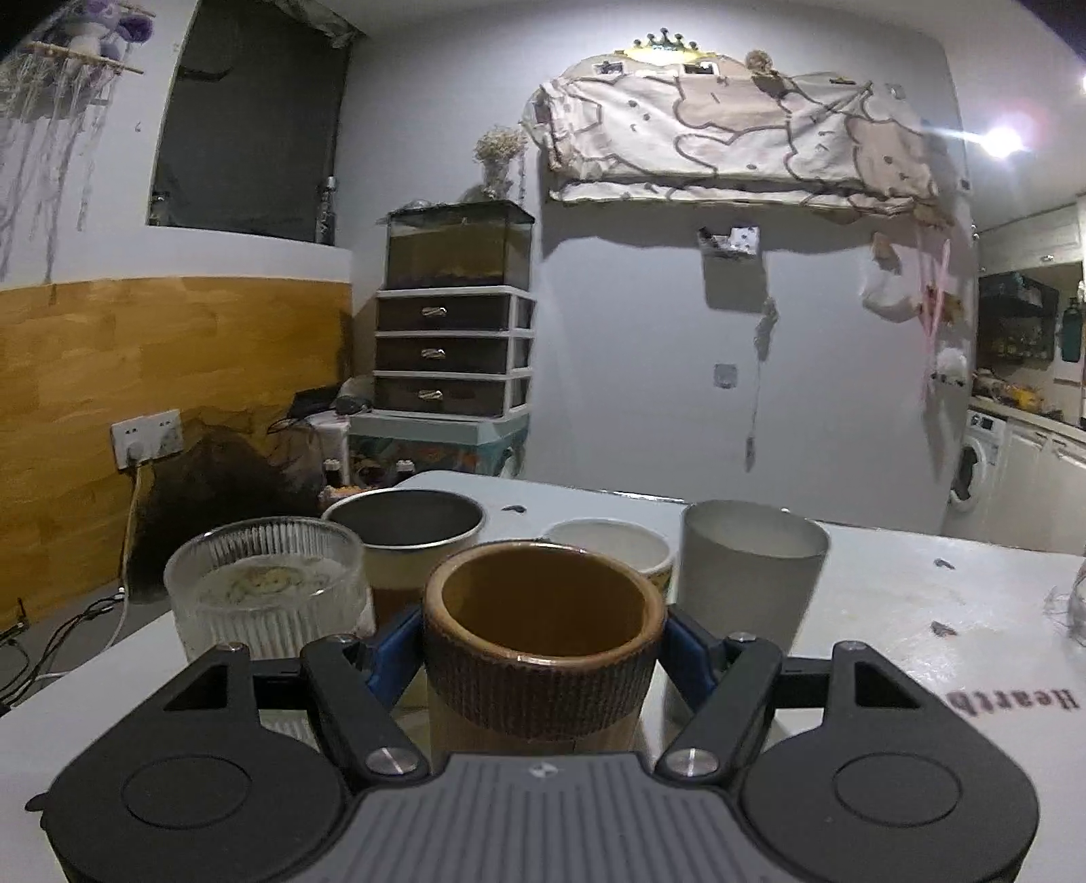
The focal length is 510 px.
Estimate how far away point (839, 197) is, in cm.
84.4
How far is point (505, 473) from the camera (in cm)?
113.4
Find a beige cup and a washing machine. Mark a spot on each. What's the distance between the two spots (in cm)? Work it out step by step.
Beige cup: at (541, 639), depth: about 16.4 cm
Washing machine: at (963, 519), depth: about 115.4 cm
Gap in the image plane: about 128.7 cm
Depth gap = 115.4 - 16.4 = 99.0 cm
Total distance = sqrt(gap in the image plane^2 + depth gap^2) = sqrt(128.7^2 + 99.0^2) = 162.4 cm
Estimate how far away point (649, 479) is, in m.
1.206
